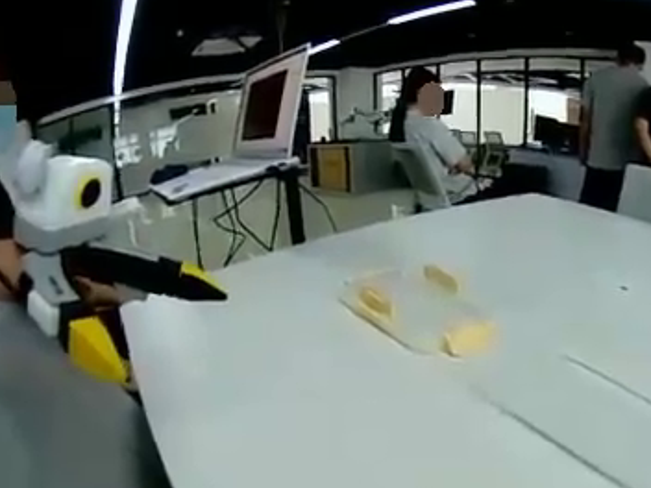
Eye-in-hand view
estimated depth of the spot at x=626, y=67 = 1.54 m
Distance (the spot at x=590, y=108, the spot at x=626, y=67) = 0.36 m
camera depth of the spot at x=548, y=263 = 0.53 m
camera range to the spot at x=272, y=304 = 0.49 m
the spot at x=590, y=108 vs the spot at x=479, y=366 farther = the spot at x=590, y=108
the spot at x=221, y=119 distance from viewpoint = 5.48 m
range to the spot at x=376, y=182 = 4.71 m
